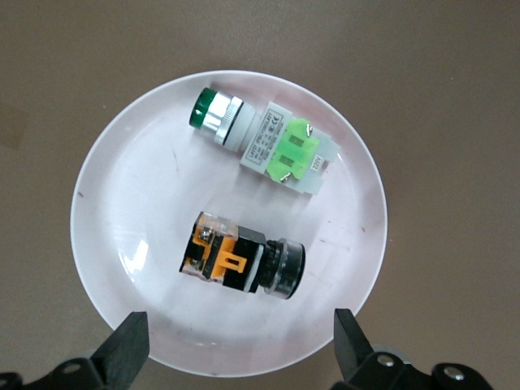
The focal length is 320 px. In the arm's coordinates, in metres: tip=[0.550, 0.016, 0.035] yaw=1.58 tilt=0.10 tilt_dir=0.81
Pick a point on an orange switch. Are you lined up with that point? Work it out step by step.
Orange switch: at (242, 256)
Spot straight below the gripper: (242, 282)
Offset right in the picture: about 0.000 m
Offset up in the picture: about 0.029 m
Picture right, in the arm's axes = (cos(yaw), sin(yaw)) = (cos(1.58), sin(1.58)) = (-0.009, 1.000)
Picture up, in the arm's axes = (-sin(yaw), cos(yaw)) = (-1.000, -0.009)
Move = offset right * picture right + offset up * picture up = 0.000 * (-0.009, 1.000) + 0.029 * (-1.000, -0.009) = (-0.029, 0.000) m
Target = tip + move = (0.550, 0.016) + (-0.029, 0.000) = (0.521, 0.016) m
Distance to move = sqrt((-0.029)^2 + 0.000^2) = 0.029 m
Lined up (within 0.02 m)? 0.029 >= 0.02, so no
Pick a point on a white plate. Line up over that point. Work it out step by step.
White plate: at (114, 204)
Spot straight below the gripper: (242, 282)
Offset right in the picture: about -0.076 m
Offset up in the picture: about 0.055 m
Picture right, in the arm's axes = (cos(yaw), sin(yaw)) = (cos(1.58), sin(1.58)) = (-0.009, 1.000)
Picture up, in the arm's axes = (-sin(yaw), cos(yaw)) = (-1.000, -0.009)
Move = offset right * picture right + offset up * picture up = -0.076 * (-0.009, 1.000) + 0.055 * (-1.000, -0.009) = (-0.054, -0.076) m
Target = tip + move = (0.550, 0.016) + (-0.054, -0.076) = (0.496, -0.060) m
Distance to move = sqrt((-0.054)^2 + (-0.076)^2) = 0.093 m
Lined up before moving (within 0.02 m)? 0.093 >= 0.02, so no
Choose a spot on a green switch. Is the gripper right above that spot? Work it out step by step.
Green switch: at (264, 144)
Spot straight below the gripper: (242, 282)
Offset right in the picture: about 0.014 m
Offset up in the picture: about 0.089 m
Picture right, in the arm's axes = (cos(yaw), sin(yaw)) = (cos(1.58), sin(1.58)) = (-0.009, 1.000)
Picture up, in the arm's axes = (-sin(yaw), cos(yaw)) = (-1.000, -0.009)
Move = offset right * picture right + offset up * picture up = 0.014 * (-0.009, 1.000) + 0.089 * (-1.000, -0.009) = (-0.089, 0.013) m
Target = tip + move = (0.550, 0.016) + (-0.089, 0.013) = (0.461, 0.029) m
Distance to move = sqrt((-0.089)^2 + 0.013^2) = 0.090 m
Lined up (within 0.02 m)? 0.090 >= 0.02, so no
